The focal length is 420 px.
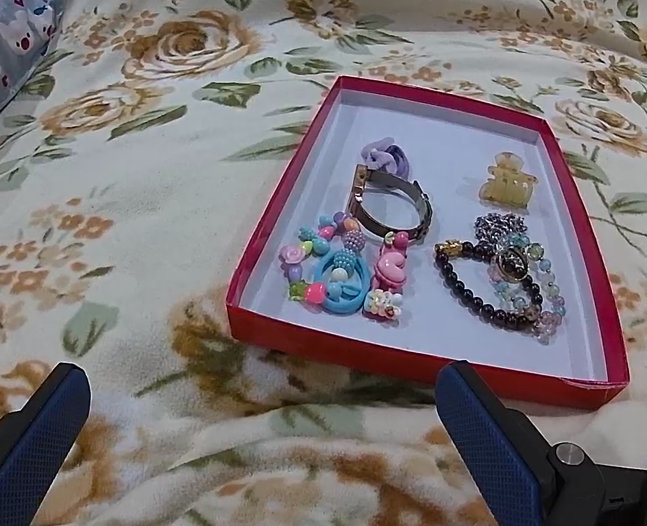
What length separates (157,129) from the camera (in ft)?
1.36

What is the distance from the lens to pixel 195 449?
197 mm

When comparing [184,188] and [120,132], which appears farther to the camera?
[120,132]

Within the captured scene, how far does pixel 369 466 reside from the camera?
18.2cm

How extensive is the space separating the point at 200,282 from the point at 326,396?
0.11 metres

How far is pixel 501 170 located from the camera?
0.31 metres

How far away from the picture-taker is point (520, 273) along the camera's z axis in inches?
10.39

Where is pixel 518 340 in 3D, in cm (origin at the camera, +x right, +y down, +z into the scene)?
(11.6, 4.6, 23.1)

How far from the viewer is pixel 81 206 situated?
33.0 cm

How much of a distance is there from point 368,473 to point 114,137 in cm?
40.7

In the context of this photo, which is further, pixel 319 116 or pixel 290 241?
pixel 319 116

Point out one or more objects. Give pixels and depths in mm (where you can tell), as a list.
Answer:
- metal watch (392, 208): 308 mm
- shallow red tray (591, 269): 257 mm
- purple hair tie (382, 156)

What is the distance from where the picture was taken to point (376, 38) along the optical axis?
0.56m

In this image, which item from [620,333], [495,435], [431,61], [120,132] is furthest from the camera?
[431,61]

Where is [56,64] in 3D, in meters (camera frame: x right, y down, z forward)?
(-0.401, -0.306, 0.510)

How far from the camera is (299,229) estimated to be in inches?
11.26

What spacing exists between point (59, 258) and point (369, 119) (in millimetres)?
307
